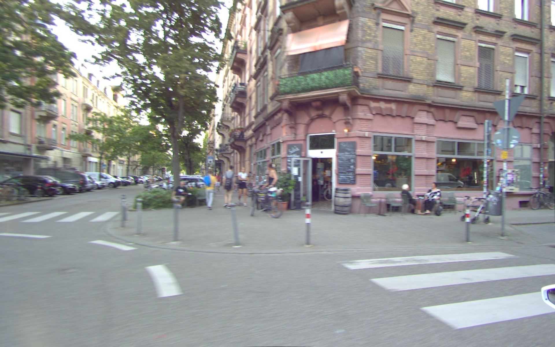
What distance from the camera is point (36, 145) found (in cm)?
2983

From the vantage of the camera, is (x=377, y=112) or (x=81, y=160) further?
(x=81, y=160)

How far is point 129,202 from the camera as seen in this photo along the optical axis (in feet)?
53.3

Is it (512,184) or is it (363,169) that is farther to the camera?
(512,184)

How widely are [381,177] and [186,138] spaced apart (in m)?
32.8

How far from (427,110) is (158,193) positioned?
13.1m

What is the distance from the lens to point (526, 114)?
14126mm

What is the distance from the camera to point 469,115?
42.7ft

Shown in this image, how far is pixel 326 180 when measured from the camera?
15.1 m

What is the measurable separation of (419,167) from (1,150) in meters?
30.1

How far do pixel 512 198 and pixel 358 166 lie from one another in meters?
8.70

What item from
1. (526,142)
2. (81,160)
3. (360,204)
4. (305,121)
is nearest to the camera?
(360,204)

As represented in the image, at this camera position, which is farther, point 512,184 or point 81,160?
point 81,160

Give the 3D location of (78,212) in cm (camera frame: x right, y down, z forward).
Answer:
(-817, 144, 1157)

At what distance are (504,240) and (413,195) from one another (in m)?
4.20

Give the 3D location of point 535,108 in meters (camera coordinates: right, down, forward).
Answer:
(12.81, -3.20, 14.24)

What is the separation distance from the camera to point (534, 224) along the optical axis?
937 centimetres

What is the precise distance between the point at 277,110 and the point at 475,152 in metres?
10.2

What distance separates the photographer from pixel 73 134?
32766 mm

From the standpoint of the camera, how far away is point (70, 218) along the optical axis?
10065 mm

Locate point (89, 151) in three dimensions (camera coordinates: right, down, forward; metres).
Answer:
(-28.81, -3.54, 43.07)

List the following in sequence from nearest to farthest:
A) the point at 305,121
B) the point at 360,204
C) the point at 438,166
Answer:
the point at 360,204
the point at 305,121
the point at 438,166

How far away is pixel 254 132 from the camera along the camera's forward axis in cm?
1941
